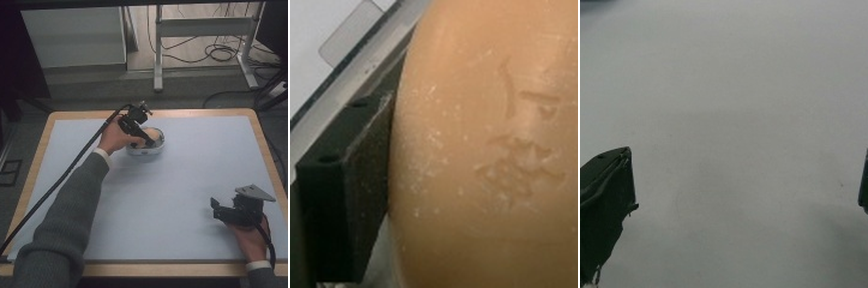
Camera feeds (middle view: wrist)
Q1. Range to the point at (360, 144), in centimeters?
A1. 8.0 cm

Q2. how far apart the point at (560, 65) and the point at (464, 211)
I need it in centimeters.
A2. 3.3 cm

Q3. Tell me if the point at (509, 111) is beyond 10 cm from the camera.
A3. no

